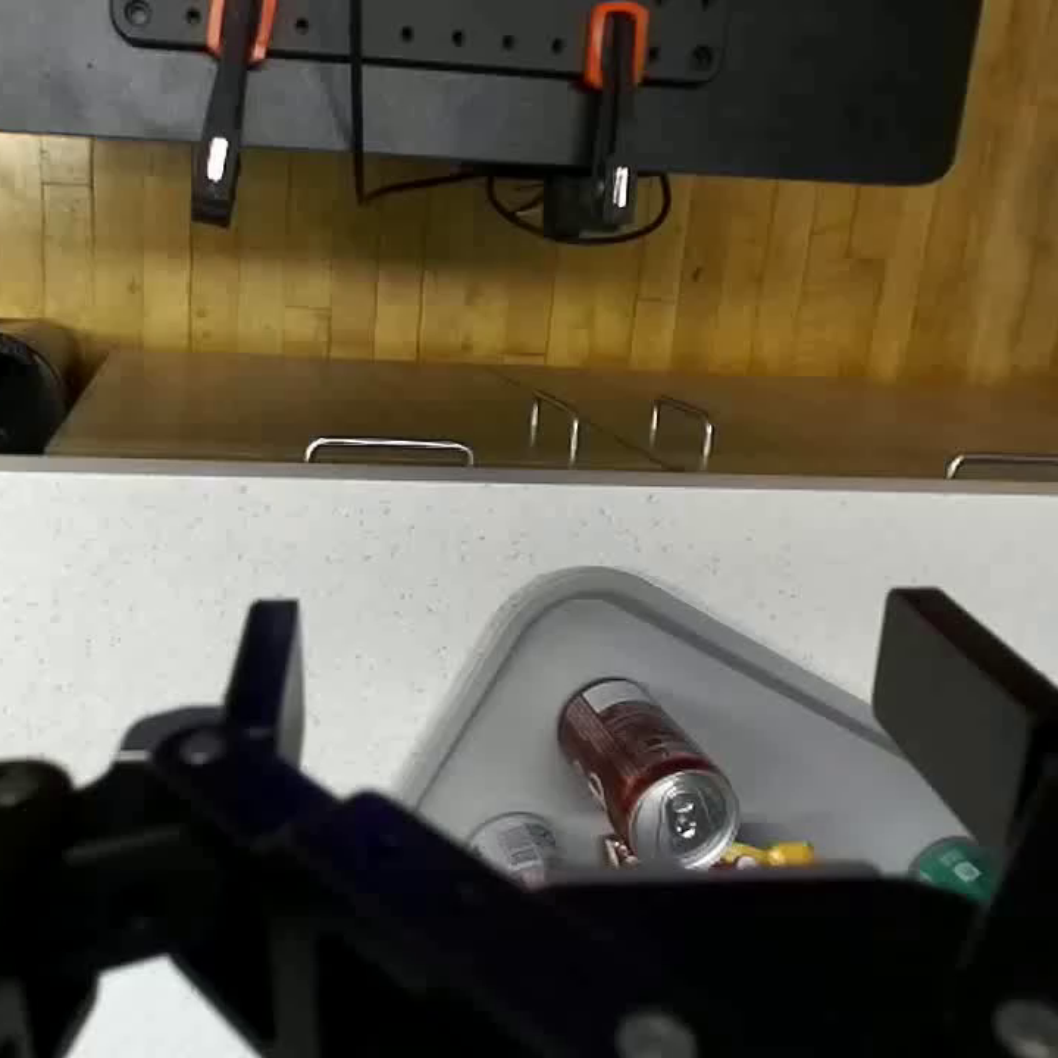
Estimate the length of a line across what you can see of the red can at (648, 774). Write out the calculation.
Real size ≈ 5.2 cm
Edge pixels: (607, 812), (689, 738)
Apparent size = √((689 − 607)² + (812 − 738)²) = 110 px
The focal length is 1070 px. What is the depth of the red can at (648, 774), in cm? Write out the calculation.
Distance = focal length × real size ÷ apparent size = 1070 × 5.2 ÷ 110 = 50.6 cm
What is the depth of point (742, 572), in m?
0.584
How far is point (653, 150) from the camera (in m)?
0.559
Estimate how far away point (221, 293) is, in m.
1.334
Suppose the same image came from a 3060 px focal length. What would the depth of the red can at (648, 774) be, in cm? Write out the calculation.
Distance = focal length × real size ÷ apparent size = 3060 × 5.2 ÷ 110 = 144.7 cm
